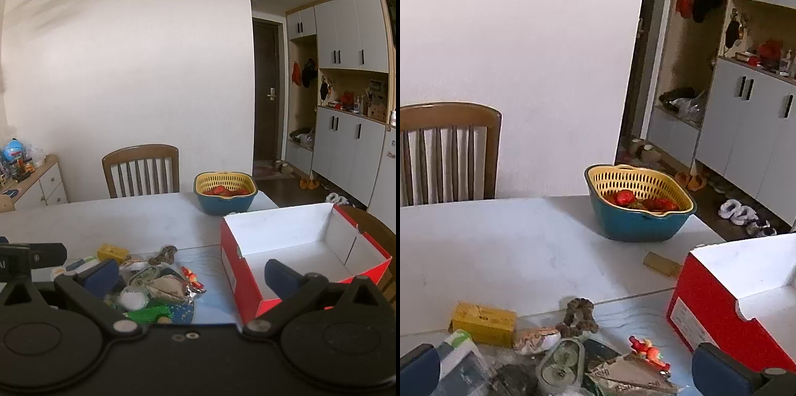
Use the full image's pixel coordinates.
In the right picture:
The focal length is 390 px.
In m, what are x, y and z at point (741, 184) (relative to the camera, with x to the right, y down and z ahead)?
(0.956, -0.109, 2.507)

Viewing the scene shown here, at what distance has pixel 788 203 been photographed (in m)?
2.16

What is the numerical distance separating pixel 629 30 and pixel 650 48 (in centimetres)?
185.8

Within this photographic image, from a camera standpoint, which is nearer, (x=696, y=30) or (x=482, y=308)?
(x=482, y=308)

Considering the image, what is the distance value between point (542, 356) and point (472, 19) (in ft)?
3.55

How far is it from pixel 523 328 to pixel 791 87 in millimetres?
2212

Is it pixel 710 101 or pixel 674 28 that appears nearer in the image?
pixel 710 101

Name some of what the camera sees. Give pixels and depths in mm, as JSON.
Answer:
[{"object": "empty red cardboard box", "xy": [723, 319], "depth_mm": 400}, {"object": "cork-coloured roll", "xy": [663, 265], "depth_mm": 589}, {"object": "silvery packet", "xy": [456, 392], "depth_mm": 303}, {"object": "yellow box", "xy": [483, 322], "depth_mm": 395}]

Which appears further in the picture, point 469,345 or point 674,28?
point 674,28

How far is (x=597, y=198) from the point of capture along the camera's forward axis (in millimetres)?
610

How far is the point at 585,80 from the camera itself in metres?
1.40

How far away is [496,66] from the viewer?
1.22 metres

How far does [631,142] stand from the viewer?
3.28 meters

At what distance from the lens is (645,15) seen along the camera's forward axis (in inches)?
119.04

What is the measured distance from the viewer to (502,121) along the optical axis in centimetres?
131.9

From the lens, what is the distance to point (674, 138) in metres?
3.08

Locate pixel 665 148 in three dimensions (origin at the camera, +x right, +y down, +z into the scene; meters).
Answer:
(0.556, -0.416, 3.210)

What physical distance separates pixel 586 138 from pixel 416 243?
1038mm
